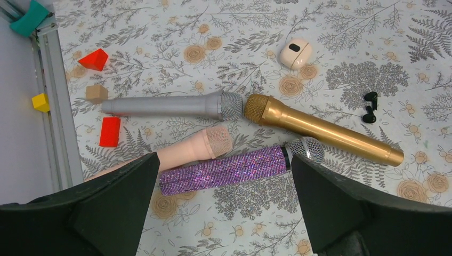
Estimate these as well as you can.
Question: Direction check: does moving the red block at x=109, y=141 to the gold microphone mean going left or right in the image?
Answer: right

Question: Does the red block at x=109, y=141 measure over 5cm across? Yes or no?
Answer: no

